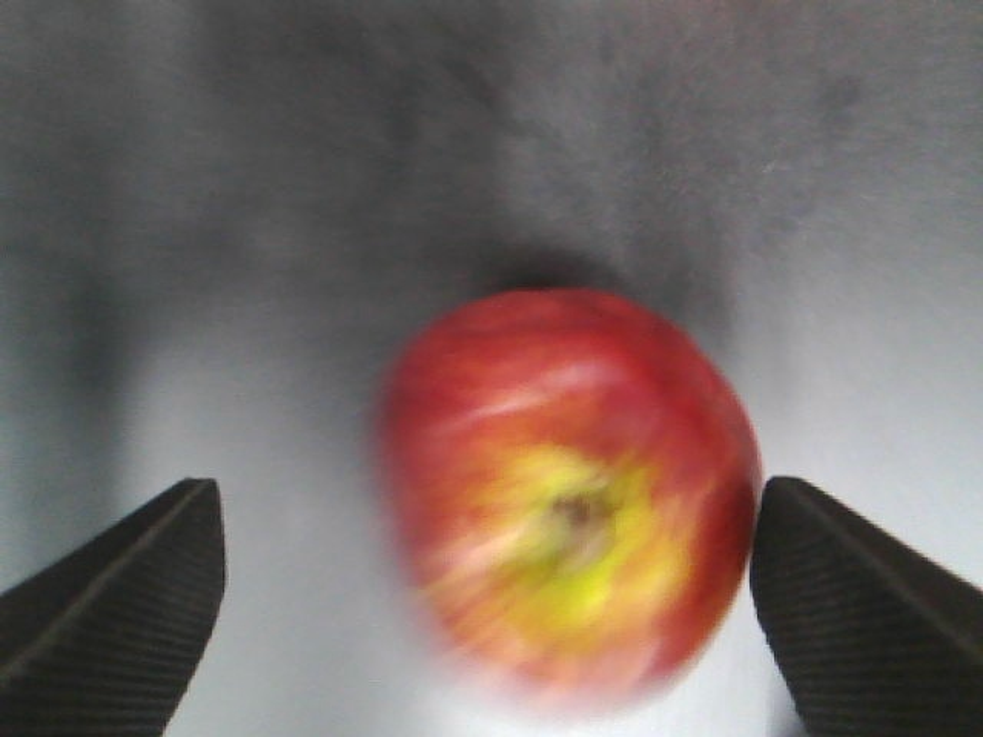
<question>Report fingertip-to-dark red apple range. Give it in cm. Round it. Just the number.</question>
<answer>2</answer>
